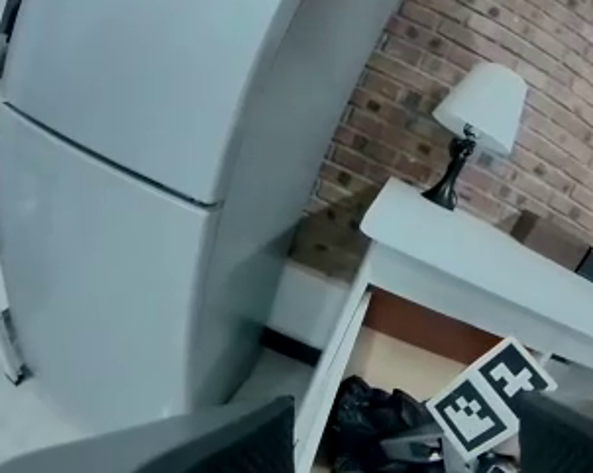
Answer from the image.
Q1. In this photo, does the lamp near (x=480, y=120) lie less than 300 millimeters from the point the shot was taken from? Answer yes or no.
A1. no

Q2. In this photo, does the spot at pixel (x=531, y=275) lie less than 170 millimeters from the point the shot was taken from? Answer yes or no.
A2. no

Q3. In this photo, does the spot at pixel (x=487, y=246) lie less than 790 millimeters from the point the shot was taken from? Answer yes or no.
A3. yes

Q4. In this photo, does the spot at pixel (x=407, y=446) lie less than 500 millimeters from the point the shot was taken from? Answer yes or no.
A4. yes

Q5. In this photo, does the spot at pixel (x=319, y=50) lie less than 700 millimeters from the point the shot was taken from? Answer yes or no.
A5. yes

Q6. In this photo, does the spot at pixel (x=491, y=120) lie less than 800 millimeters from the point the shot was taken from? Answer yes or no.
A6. yes

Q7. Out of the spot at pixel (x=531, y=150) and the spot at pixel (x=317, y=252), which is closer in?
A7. the spot at pixel (x=531, y=150)

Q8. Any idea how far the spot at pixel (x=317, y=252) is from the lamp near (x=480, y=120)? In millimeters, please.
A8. 642 millimeters

